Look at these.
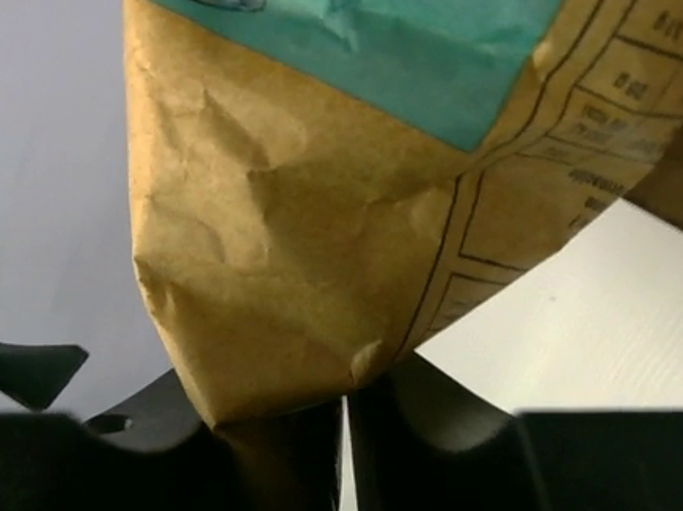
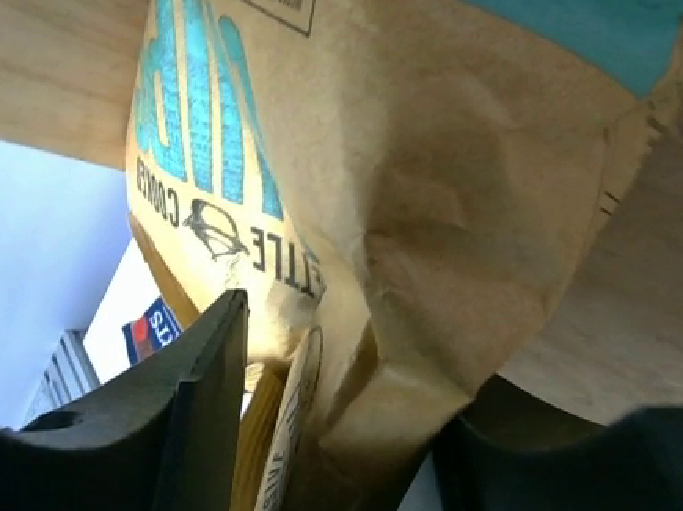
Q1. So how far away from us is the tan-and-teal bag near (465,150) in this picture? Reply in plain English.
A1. 8.5 cm, roughly.

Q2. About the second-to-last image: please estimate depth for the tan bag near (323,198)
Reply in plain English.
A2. It's about 6.7 cm away.

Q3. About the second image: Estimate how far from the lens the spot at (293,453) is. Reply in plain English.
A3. Its depth is about 10.0 cm.

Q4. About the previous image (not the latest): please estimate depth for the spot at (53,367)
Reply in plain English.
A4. That's 44.3 cm.

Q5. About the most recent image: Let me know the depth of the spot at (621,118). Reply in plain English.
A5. The camera is 8.4 cm from the spot at (621,118).

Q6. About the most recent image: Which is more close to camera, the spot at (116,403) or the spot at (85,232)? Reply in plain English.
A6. The spot at (116,403) is in front.

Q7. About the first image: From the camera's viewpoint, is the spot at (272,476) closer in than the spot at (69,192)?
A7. Yes

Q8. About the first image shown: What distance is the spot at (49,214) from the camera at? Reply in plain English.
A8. The spot at (49,214) sits about 69.1 cm away.

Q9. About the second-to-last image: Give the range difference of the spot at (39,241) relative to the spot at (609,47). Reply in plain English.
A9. The gap is 64.1 cm.

